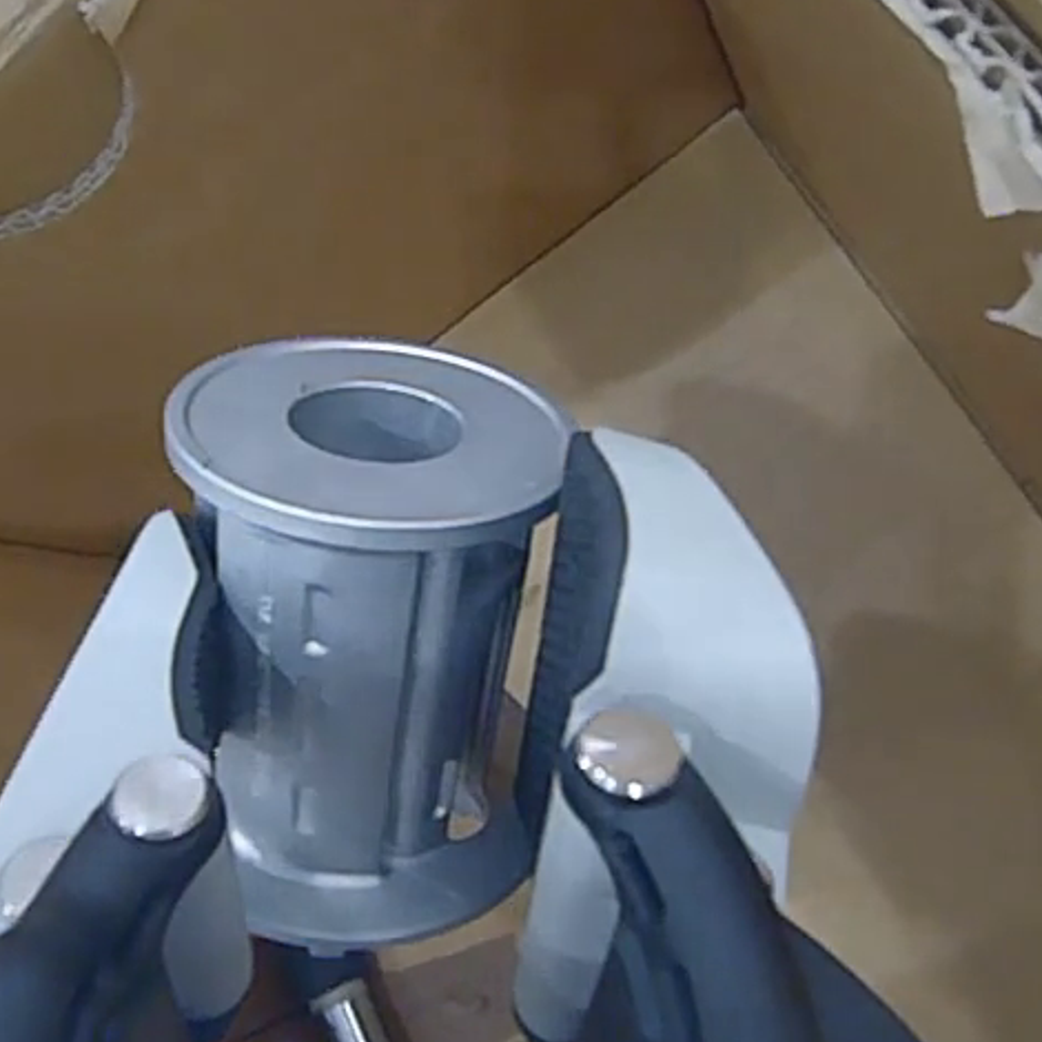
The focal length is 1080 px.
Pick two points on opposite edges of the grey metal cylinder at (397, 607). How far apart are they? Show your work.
Physical size ≈ 7.0 cm
Endpoints: (353, 340), (451, 926)
Size in the image = √((451 - 353)² + (926 - 340)²) = 594 px
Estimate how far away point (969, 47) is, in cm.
9.9
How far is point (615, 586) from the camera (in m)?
0.100
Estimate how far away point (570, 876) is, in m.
0.086
